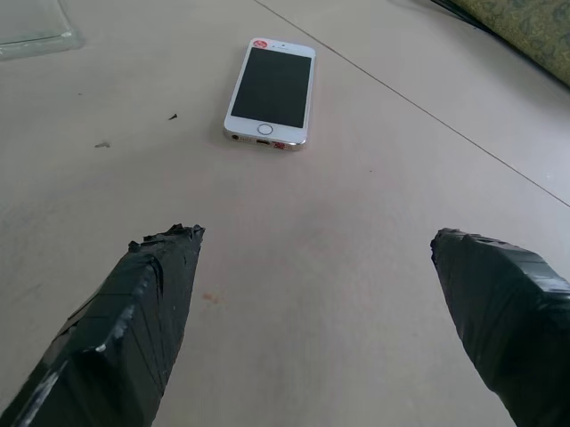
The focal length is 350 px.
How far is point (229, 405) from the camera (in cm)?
14.0
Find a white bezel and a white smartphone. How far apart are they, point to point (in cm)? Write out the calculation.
White bezel: at (240, 126), depth ≈ 23.0 cm
White smartphone: at (270, 106), depth ≈ 24.6 cm
Offset across the image ≈ 2.6 cm
Depth offset = 24.6 - 23.0 = 1.6 cm
Straight-line distance = √(offset across the image² + depth offset²) = √(2.6² + 1.6²) = 3.1 cm
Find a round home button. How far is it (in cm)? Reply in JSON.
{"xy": [264, 129], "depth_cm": 23.1}
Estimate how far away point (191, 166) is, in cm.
21.4
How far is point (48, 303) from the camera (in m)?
0.15
